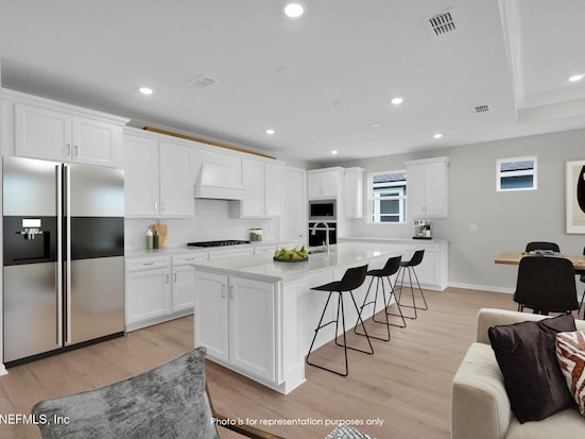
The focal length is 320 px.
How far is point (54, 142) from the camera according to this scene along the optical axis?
3129mm

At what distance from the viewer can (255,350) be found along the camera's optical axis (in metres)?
2.49

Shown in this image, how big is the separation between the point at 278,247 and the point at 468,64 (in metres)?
3.96

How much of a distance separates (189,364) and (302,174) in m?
6.17

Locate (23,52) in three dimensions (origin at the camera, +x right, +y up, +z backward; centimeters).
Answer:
(-217, 135, -263)

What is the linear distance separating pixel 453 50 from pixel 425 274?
13.4ft

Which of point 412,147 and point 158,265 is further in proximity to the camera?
point 412,147

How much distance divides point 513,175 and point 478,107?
7.43 ft

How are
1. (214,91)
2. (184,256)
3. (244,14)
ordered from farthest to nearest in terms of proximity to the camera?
(184,256) > (214,91) > (244,14)

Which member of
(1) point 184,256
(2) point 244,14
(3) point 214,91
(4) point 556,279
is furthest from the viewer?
(1) point 184,256

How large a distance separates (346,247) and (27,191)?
361cm

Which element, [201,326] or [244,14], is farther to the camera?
[201,326]

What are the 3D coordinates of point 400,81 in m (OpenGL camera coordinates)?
(1.06, 1.35, -3.13)

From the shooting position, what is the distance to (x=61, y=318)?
10.2 feet

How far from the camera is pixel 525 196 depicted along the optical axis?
208 inches

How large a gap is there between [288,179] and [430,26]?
459 centimetres

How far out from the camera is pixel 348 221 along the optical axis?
7.27 metres

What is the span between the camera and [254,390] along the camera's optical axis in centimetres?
243

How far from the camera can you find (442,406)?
86.7 inches

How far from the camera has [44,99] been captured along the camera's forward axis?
303 cm

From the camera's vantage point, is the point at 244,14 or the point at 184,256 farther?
the point at 184,256

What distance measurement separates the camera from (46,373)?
9.02 ft

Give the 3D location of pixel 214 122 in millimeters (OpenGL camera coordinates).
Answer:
(-1084, 1355, -4533)
